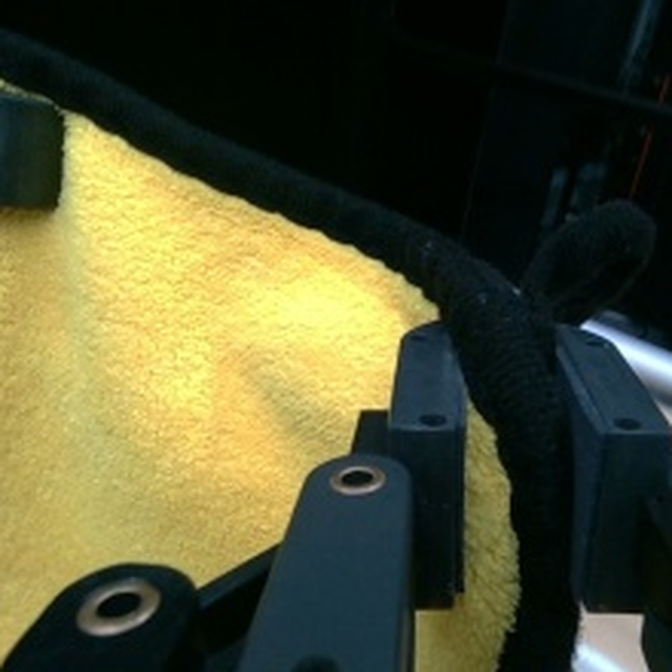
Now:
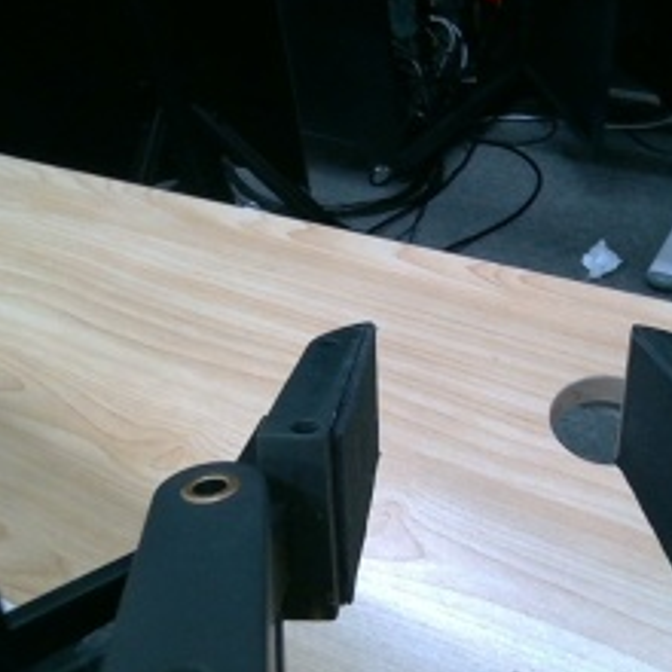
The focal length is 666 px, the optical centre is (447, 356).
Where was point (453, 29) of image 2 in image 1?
hidden
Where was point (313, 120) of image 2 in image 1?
hidden
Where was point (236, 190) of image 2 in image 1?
hidden
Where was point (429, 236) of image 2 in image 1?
hidden
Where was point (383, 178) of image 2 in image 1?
hidden
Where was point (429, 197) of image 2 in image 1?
hidden
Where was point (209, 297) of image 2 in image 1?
hidden
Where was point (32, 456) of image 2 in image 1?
hidden
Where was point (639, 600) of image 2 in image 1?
out of view
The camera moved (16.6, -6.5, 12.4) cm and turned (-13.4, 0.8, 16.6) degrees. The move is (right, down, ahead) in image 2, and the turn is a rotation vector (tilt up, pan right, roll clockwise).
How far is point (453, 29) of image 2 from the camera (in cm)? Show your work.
Same point in image 1: hidden, so can't triangulate
Depth ~ 160.5 cm
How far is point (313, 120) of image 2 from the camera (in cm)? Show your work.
Same point in image 1: hidden, so can't triangulate
Depth ~ 149.1 cm
